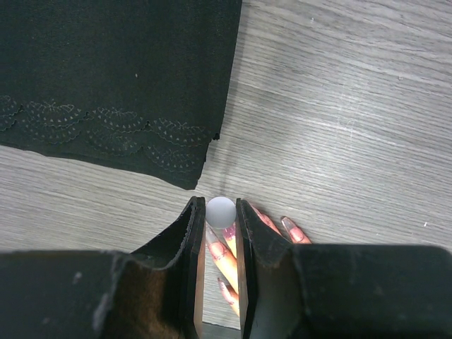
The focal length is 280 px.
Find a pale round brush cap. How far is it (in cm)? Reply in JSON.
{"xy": [220, 210], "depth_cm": 14.6}
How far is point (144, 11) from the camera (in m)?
0.128
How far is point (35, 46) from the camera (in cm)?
14.0
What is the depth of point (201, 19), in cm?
12.7
